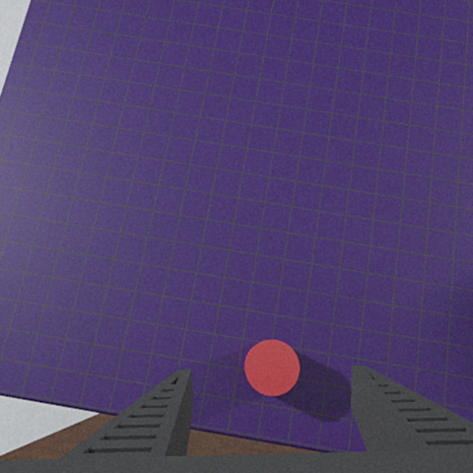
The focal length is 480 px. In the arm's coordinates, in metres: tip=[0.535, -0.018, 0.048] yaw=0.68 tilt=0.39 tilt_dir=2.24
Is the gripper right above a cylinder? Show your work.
Cylinder: at (272, 368)
Where the gripper would land: (256, 372)
Offset right in the image ≈ 0.010 m
Offset up in the image ≈ 0.002 m
Image right, in the arm's axes = (cos(yaw), sin(yaw)) = (cos(0.68), sin(0.68)) = (0.778, 0.629)
Image up, in the arm's axes = (-sin(yaw), cos(yaw)) = (-0.629, 0.778)
Move = offset right × image right + offset up × image up = 0.010 × (0.778, 0.629) + 0.002 × (-0.629, 0.778) = (0.007, 0.008) m
New position = tip + move = (0.535, -0.018) + (0.007, 0.008) = (0.542, -0.010) m
Length of the move = √(0.007² + 0.008²) = 0.011 m
Lined up (within 0.02 m)? 0.011 < 0.02, so yes
